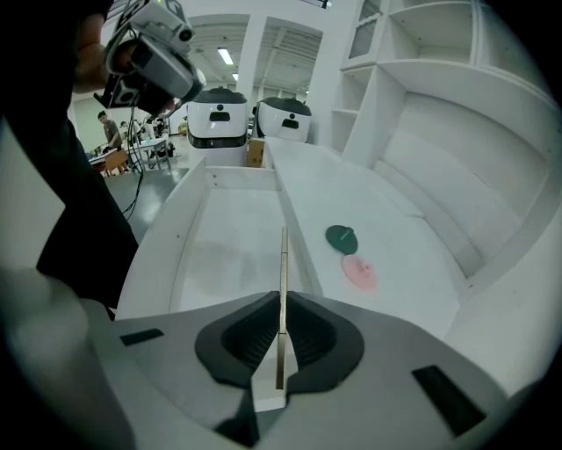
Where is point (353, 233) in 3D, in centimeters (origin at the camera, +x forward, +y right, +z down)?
(20.3, 11.6, 1.2)

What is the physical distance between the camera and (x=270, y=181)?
19.13 inches

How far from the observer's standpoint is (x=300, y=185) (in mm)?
305

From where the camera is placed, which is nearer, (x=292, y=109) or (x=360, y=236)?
(x=360, y=236)

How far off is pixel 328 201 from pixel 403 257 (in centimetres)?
19.5

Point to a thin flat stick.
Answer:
[284,263]

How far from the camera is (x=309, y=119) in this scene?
1.137 m

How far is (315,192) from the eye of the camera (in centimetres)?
29.8

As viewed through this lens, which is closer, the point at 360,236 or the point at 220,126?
the point at 360,236

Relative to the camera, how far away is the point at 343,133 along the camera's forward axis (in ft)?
2.296

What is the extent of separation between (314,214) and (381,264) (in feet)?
0.468

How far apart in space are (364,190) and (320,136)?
1.141 metres

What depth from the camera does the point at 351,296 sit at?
139 millimetres

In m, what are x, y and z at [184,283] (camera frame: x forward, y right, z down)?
(0.219, -0.198, 0.116)

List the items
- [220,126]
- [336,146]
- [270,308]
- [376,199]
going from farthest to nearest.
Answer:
[220,126]
[336,146]
[376,199]
[270,308]

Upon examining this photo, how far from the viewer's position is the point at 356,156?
1.928 feet

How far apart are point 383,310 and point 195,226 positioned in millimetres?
429

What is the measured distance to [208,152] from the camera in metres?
1.009
